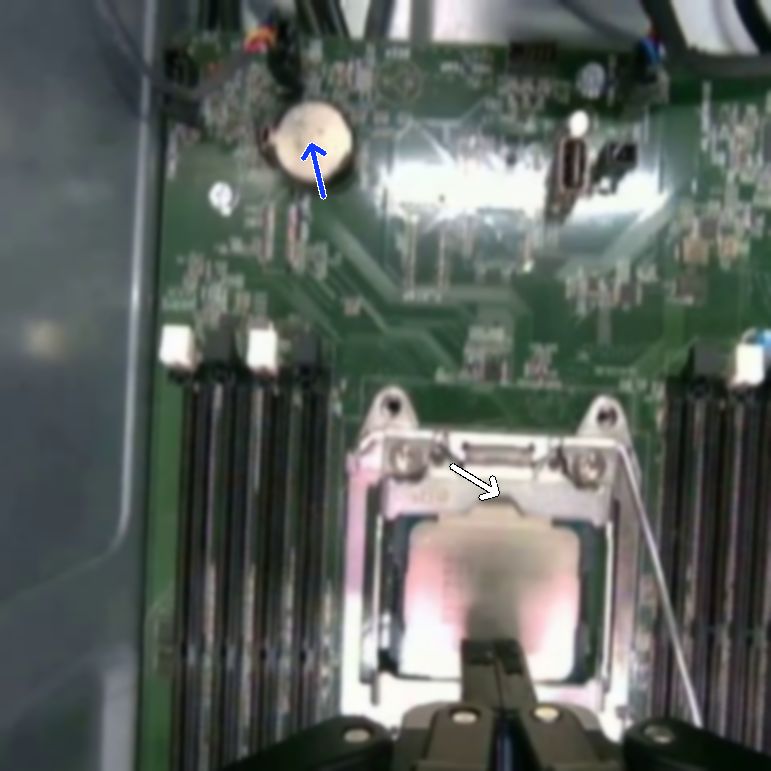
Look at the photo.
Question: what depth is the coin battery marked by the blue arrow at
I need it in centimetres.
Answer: 16.2

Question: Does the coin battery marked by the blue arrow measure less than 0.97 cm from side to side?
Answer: No

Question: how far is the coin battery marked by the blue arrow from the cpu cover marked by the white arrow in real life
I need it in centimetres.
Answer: 9.9

